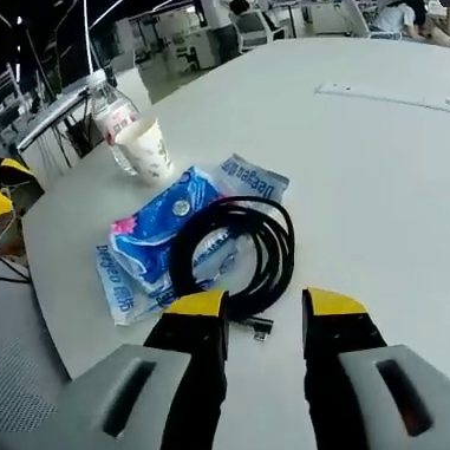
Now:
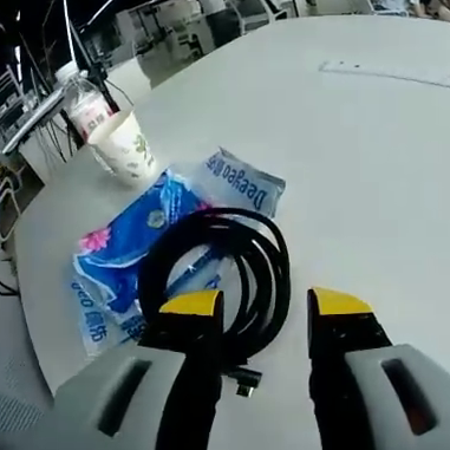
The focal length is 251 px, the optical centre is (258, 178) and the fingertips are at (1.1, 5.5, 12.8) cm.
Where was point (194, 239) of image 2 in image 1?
[216, 222]
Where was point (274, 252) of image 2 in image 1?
[282, 233]
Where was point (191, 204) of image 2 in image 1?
[210, 197]
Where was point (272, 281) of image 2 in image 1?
[279, 255]
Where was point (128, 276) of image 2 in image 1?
[157, 254]
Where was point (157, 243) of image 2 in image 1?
[185, 226]
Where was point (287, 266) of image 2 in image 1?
[292, 245]
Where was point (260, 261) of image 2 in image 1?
[271, 238]
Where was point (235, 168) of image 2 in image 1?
[248, 169]
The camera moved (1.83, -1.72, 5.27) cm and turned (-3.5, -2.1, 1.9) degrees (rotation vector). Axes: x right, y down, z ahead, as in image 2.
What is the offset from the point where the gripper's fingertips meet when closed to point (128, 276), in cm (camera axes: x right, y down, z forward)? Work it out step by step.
Match in image 1: (157, 254)
Lens distortion: too large to triangulate
Estimated depth ≈ 16.3 cm
Right of the camera ≈ -10.0 cm
Down from the camera ≈ 7.6 cm
Offset = (right, down, depth) − fingertips = (-10.0, 7.6, 16.3) − (1.1, 5.5, 12.8) = (-11.1, 2.1, 3.5) cm
Between the fingers? no
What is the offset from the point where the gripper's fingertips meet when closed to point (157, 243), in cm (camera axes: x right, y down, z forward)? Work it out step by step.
Match in image 1: (185, 226)
Lens distortion: too large to triangulate
Estimated depth ≈ 17.5 cm
Right of the camera ≈ -7.6 cm
Down from the camera ≈ 5.0 cm
Offset = (right, down, depth) − fingertips = (-7.6, 5.0, 17.5) − (1.1, 5.5, 12.8) = (-8.7, -0.5, 4.7) cm
Between the fingers? no
